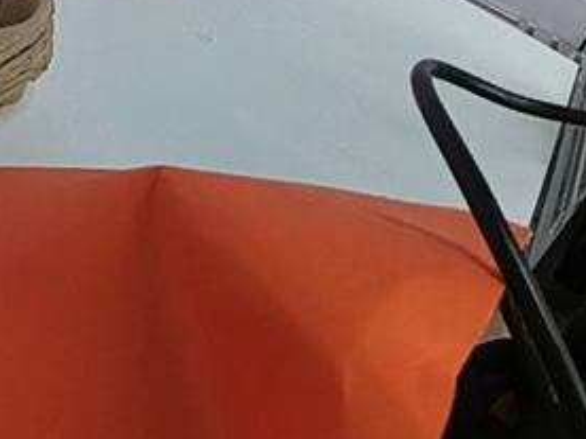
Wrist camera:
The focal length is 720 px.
**Question:** Identify the one closer to the camera: the point at (100,124) or the point at (514,7).
**Answer:** point at (100,124)

**Question:** How far back from the lens is the point at (432,189)? [inches] Number only.
**Answer:** 20.1

**Question:** How far apart are the point at (432,189) and the point at (130,164) in real space, point to point? [inches] Number only.
**Answer:** 8.3

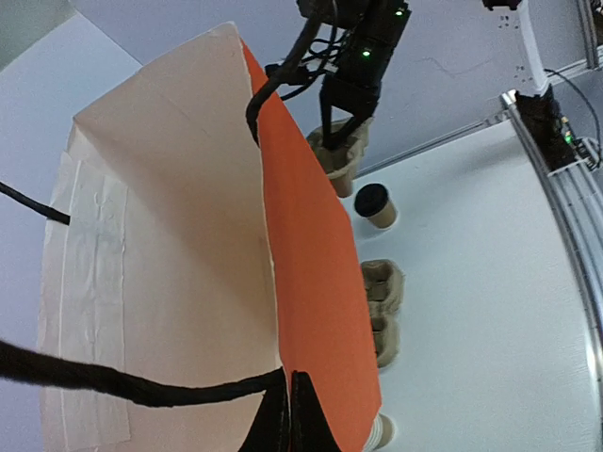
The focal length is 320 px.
**Question:** Identify the one closer to the camera: the point at (66,244) or the point at (50,58).
**Answer:** point at (66,244)

**Question:** How far back from the lens is the point at (526,163)? [inches] Number only.
**Answer:** 22.9

**Question:** How far apart are the point at (50,58) and the point at (62,27) in real space, point to point? [inches] Number only.
**Answer:** 4.7

